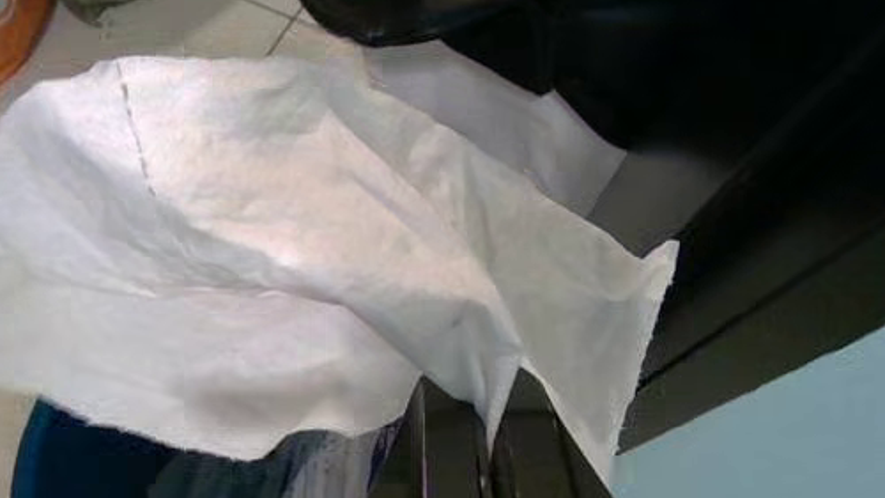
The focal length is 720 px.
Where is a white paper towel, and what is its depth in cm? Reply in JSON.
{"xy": [223, 257], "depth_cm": 10.9}
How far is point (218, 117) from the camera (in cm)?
11.7
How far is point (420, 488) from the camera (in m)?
0.08
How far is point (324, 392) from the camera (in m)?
0.12
